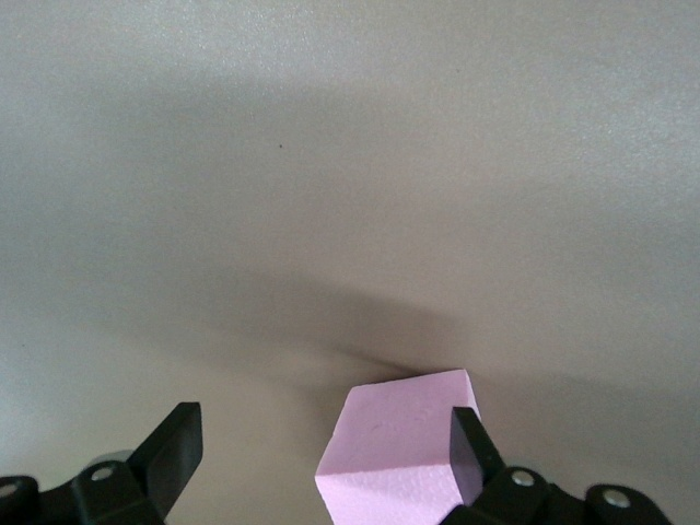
**Question:** What's the camera depth reading for the spot at pixel (213, 330)?
**Answer:** Approx. 8.9 in

**Question:** Estimate the distance from the camera to the spot at pixel (558, 465).
**Answer:** Approx. 8.1 in

**Question:** Does the spot at pixel (0, 158) fall at a range of less than 6 in from the camera?
**Answer:** Nope

**Question:** Can you tell me whether the spot at pixel (57, 125) or the spot at pixel (557, 247) is closer to the camera?
**Answer:** The spot at pixel (557, 247)

**Question:** Estimate how far the spot at pixel (611, 448) lies from the spot at pixel (557, 247) in the physical scene.
**Answer:** Approx. 4.1 in

**Question:** From this vantage point, how far off is the spot at pixel (31, 259)?
**Answer:** Approx. 9.4 in

